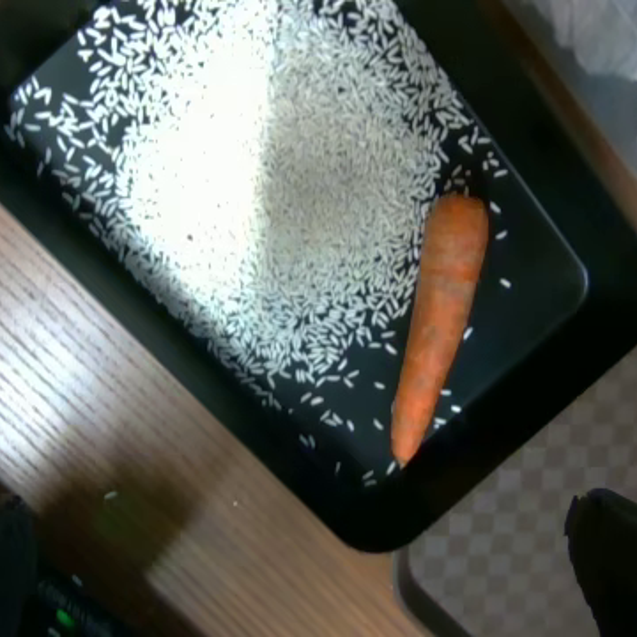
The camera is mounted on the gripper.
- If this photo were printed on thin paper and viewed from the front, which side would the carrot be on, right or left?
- Right
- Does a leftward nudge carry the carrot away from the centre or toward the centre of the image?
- Toward the centre
